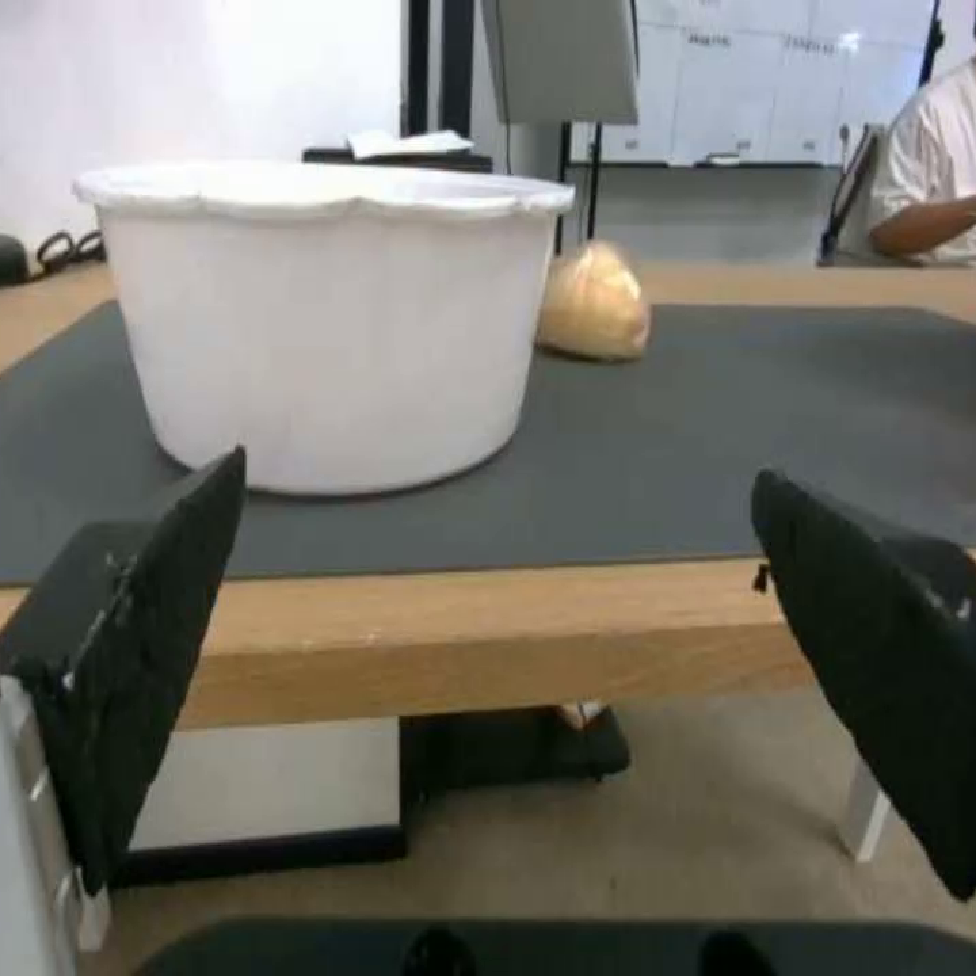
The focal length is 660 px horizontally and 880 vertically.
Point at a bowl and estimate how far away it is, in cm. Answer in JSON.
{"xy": [326, 327], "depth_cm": 26.7}
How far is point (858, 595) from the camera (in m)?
0.10
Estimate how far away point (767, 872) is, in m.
1.15
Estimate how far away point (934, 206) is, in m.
1.75
